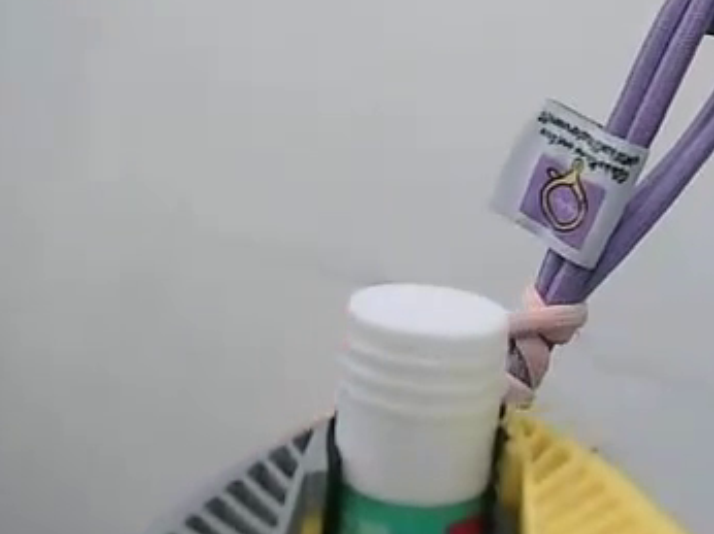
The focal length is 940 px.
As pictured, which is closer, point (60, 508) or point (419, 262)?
point (419, 262)

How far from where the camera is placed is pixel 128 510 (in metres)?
1.145

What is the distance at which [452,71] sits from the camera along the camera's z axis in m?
0.871

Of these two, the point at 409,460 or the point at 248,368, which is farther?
the point at 248,368

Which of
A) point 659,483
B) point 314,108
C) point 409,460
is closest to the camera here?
point 409,460

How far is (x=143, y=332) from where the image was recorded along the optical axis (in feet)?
3.822

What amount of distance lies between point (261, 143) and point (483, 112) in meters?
0.305

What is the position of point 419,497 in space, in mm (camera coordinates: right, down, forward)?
(8, 28, 120)

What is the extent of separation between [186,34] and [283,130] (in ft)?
0.759

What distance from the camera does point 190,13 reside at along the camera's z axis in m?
1.156

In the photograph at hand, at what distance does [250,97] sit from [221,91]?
0.175 feet

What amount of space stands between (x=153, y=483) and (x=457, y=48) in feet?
1.991

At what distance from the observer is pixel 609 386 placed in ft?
2.434

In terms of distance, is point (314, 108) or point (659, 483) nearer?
point (659, 483)

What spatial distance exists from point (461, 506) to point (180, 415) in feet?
3.321

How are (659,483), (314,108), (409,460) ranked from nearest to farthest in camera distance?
(409,460) < (659,483) < (314,108)

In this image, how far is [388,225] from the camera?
0.914m

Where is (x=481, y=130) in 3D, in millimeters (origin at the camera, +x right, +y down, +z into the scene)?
(113, -124, 842)

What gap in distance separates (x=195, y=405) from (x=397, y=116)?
40.9cm

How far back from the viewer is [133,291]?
46.81 inches

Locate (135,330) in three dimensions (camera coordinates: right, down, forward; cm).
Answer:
(-26.7, 7.5, 117.8)

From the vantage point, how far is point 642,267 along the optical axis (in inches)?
28.94

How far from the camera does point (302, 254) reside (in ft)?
3.254
